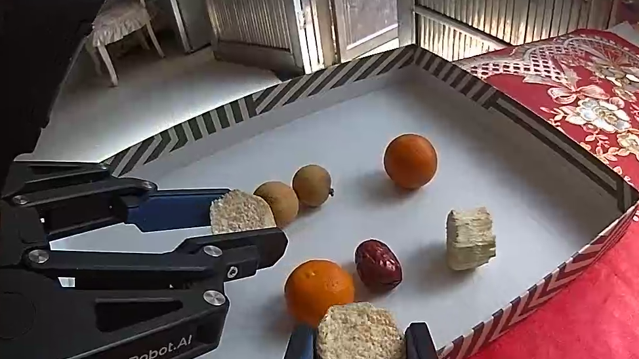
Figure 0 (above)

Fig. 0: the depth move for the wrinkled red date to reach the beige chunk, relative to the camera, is closer
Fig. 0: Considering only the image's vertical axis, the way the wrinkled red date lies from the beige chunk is up.
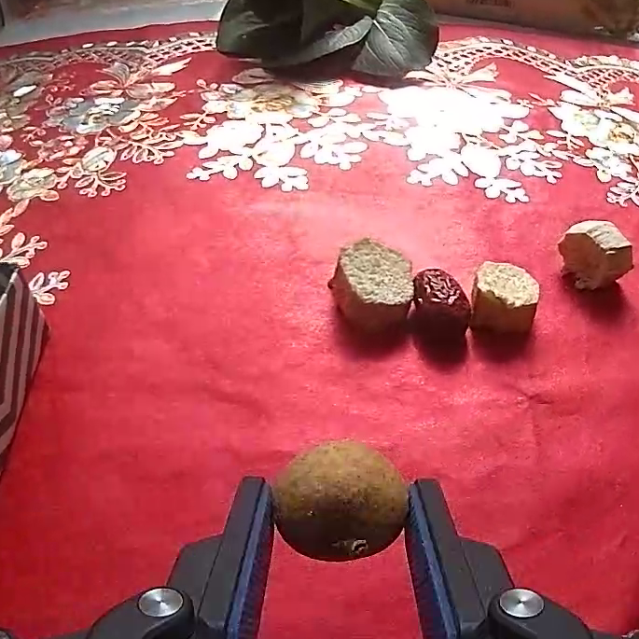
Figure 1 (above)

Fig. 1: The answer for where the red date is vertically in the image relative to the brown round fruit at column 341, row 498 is up.
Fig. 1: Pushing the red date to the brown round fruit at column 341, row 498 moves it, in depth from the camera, closer
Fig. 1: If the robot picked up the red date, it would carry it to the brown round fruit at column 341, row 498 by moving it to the left in the frame.
